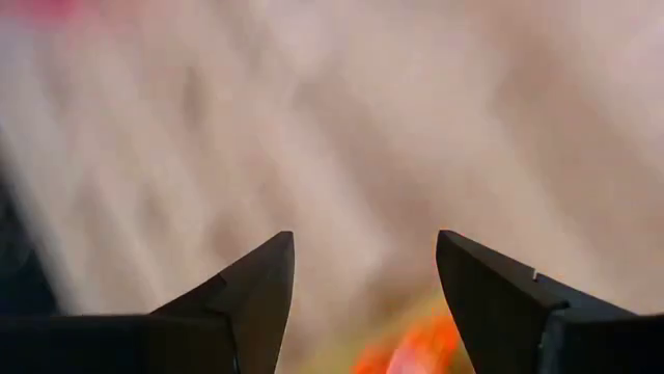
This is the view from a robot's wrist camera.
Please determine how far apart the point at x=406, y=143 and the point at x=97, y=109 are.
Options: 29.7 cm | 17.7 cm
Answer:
29.7 cm
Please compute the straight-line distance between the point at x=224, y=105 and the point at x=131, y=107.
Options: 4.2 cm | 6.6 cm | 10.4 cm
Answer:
10.4 cm
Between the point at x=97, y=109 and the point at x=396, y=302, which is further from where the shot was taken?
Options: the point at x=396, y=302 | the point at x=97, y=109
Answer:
the point at x=97, y=109
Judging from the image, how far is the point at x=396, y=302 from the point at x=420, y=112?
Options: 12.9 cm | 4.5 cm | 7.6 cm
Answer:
12.9 cm
